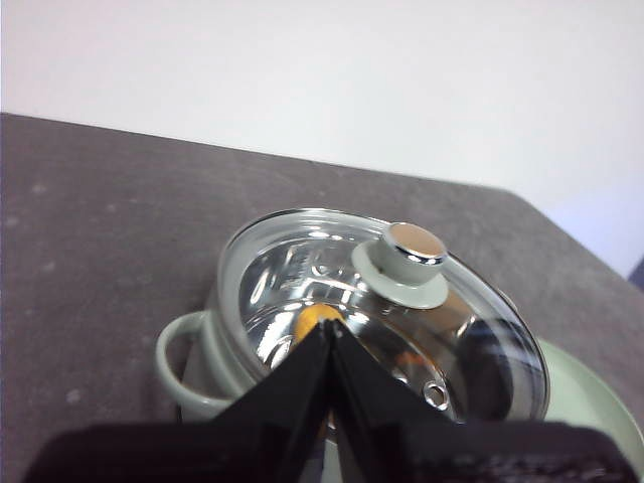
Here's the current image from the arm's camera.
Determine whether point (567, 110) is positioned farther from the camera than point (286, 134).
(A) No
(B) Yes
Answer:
(B)
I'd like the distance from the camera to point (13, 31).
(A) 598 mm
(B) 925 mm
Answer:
(A)
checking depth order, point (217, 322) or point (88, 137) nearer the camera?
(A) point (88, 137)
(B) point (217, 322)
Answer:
(B)
